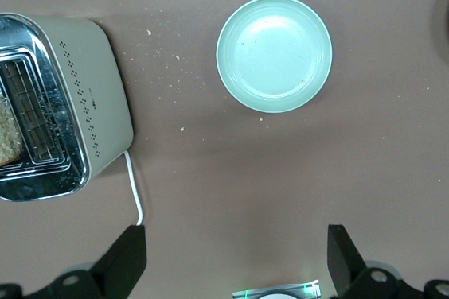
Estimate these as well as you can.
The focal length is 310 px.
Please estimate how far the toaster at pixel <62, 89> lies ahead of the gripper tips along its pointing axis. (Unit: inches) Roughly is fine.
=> 9 inches more.
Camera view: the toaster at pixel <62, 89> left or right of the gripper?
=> The toaster at pixel <62, 89>? left.
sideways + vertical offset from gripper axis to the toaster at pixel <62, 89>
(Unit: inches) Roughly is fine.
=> It's 9 inches left and 3 inches up in the gripper's frame.
